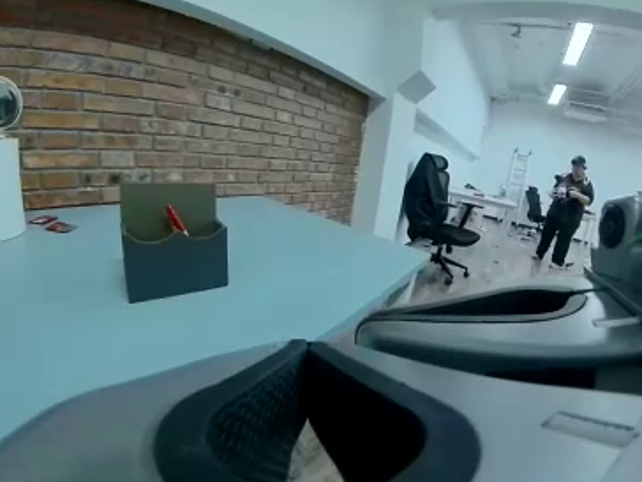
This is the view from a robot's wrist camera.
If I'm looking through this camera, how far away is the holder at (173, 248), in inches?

Roughly 14.0 in from the viewpoint.

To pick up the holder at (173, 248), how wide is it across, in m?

Somewhere near 0.151 m.

